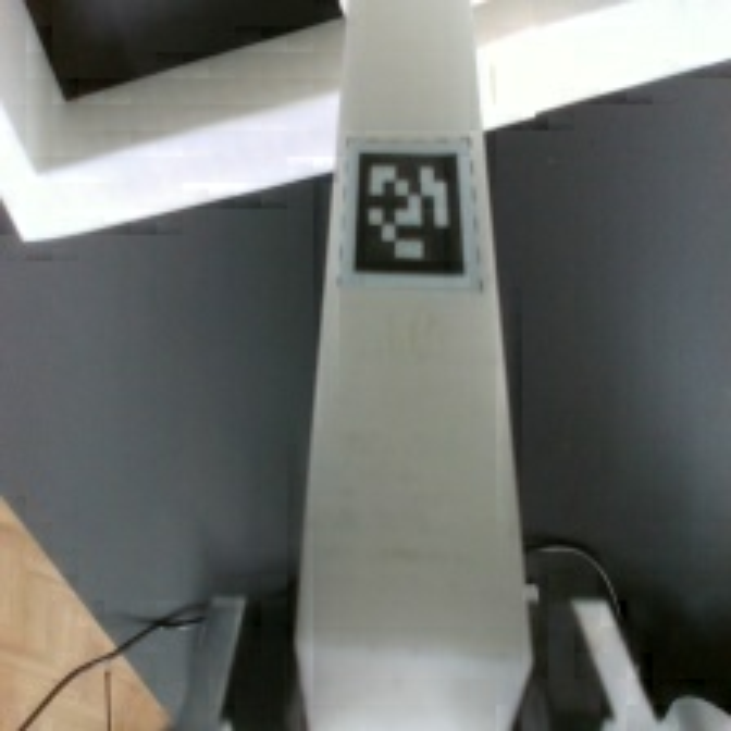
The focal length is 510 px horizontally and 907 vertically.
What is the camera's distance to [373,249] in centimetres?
8.8

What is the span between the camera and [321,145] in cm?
20.9

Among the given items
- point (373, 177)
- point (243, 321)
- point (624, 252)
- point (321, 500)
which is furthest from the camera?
point (243, 321)

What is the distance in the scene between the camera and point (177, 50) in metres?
0.227

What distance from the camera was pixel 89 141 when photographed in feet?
0.727

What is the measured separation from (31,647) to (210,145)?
2.615m

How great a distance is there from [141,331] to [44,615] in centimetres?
225.9

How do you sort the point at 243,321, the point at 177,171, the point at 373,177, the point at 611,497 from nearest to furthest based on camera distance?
the point at 373,177, the point at 177,171, the point at 243,321, the point at 611,497

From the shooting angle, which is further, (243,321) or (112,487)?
(112,487)

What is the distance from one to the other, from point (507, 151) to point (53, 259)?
0.244 meters

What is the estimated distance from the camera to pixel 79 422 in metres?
0.348

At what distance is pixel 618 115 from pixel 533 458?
0.153 m

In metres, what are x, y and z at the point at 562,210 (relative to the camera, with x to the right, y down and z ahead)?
(0.097, -0.042, 0.260)

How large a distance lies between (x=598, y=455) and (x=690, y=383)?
0.196ft

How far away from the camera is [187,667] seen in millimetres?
520

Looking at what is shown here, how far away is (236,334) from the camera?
1.009 feet

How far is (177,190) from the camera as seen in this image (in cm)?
22.0

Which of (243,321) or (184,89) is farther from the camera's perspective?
(243,321)

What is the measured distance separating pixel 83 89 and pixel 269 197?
0.087 meters

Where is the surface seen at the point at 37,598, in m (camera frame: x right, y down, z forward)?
(-1.339, 0.541, 2.075)

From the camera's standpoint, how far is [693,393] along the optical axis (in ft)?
1.046

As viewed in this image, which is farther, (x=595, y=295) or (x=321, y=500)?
(x=595, y=295)

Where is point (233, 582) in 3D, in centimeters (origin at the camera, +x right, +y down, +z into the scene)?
(-11.8, 10.8, 44.3)
